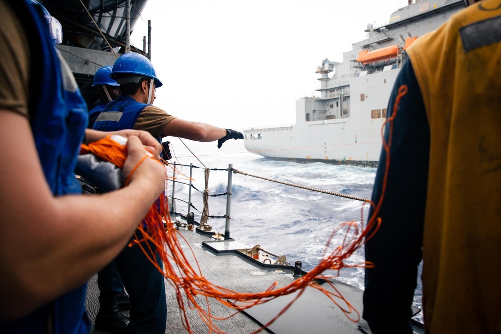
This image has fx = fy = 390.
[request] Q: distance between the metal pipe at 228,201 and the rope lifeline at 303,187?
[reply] 3.6 feet
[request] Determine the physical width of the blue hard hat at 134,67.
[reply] 0.6 feet
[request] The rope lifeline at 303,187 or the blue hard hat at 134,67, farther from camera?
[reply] The rope lifeline
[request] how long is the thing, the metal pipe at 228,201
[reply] 2.9 feet
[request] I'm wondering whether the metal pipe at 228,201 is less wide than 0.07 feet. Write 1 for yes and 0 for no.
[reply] 0
